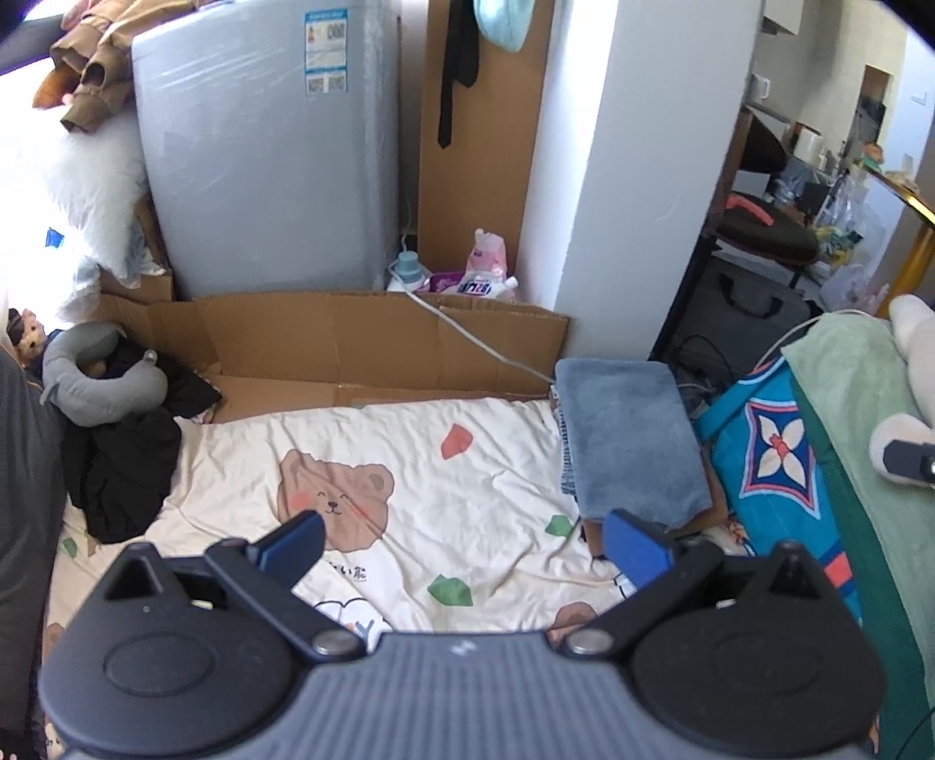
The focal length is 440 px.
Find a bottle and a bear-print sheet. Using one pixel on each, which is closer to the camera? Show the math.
Bottle: pixel (407, 275), depth ≈ 80.7 cm
Bear-print sheet: pixel (449, 521), depth ≈ 71.1 cm
Compare the depths: 71.1 < 80.7
Closer: bear-print sheet
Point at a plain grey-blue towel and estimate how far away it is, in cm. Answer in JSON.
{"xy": [634, 452], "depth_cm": 65.2}
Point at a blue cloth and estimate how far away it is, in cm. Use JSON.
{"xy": [764, 463], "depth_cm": 61.2}
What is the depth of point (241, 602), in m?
0.074
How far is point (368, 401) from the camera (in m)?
0.881
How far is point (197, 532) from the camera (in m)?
0.633
